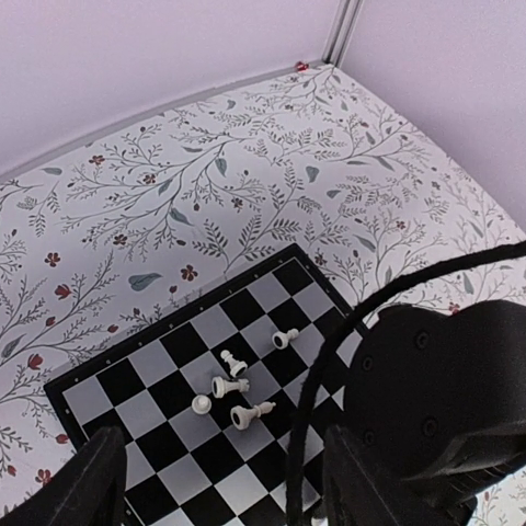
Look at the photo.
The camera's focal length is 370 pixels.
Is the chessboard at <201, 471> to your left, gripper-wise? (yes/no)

yes

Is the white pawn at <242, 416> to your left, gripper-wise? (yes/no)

no

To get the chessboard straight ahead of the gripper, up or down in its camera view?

down

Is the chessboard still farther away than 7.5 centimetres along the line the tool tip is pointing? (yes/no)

yes

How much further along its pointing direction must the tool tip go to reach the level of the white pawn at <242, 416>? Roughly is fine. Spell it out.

thirteen centimetres

